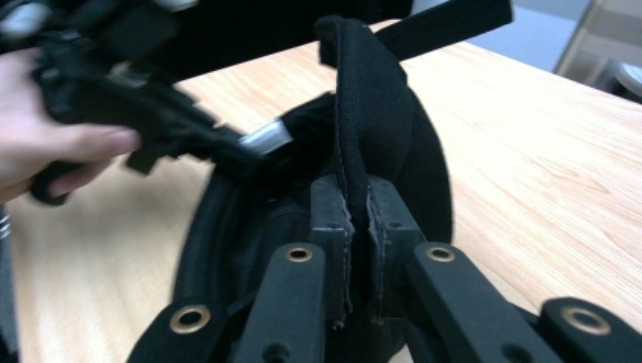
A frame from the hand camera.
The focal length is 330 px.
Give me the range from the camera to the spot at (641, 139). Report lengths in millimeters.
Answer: About 326 millimeters.
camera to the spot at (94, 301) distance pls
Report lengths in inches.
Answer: That's 8.1 inches.
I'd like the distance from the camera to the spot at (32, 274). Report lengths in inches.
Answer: It's 8.6 inches away.
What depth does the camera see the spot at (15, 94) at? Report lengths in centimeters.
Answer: I'd say 16.3 centimeters.
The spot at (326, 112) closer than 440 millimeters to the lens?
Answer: yes
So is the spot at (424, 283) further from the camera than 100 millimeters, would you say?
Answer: no
